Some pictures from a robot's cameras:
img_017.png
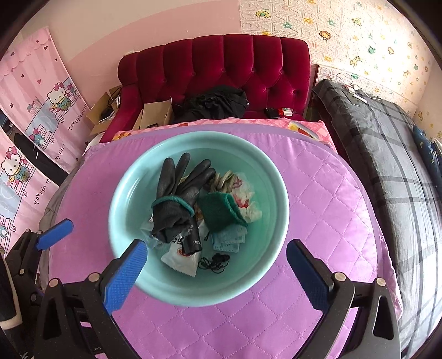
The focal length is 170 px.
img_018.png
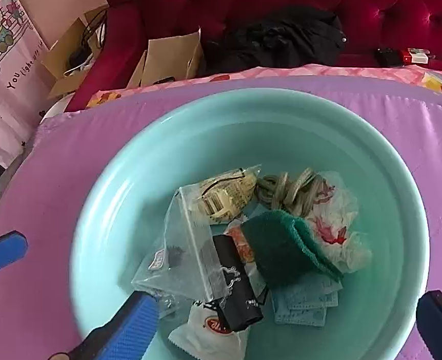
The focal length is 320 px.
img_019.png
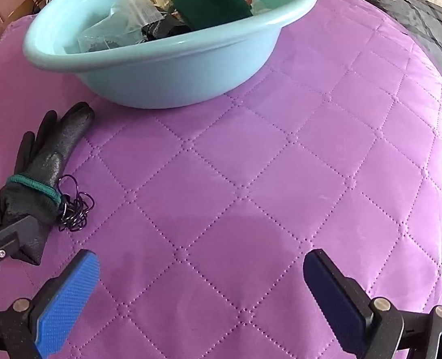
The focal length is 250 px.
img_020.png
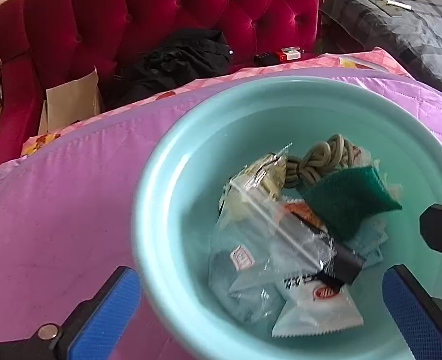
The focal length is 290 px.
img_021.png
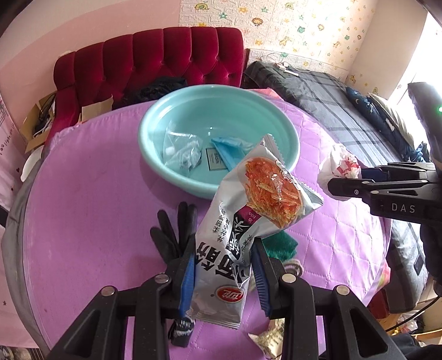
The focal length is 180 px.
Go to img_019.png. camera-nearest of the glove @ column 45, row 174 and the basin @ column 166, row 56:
The basin
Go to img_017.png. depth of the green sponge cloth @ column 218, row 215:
26 cm
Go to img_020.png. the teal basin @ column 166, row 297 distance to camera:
17 cm
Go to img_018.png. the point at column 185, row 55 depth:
98 cm
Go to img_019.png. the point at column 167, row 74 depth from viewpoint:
15 cm
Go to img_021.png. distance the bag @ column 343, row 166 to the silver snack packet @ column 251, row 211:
11 cm
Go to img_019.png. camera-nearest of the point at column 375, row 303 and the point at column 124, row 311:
The point at column 375, row 303
